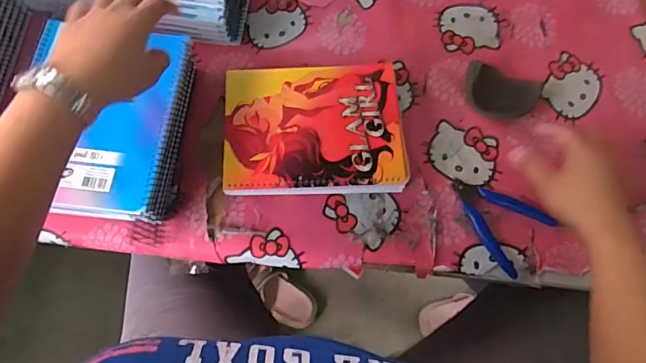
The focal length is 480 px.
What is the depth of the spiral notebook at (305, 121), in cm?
57.0
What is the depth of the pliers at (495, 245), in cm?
55.0
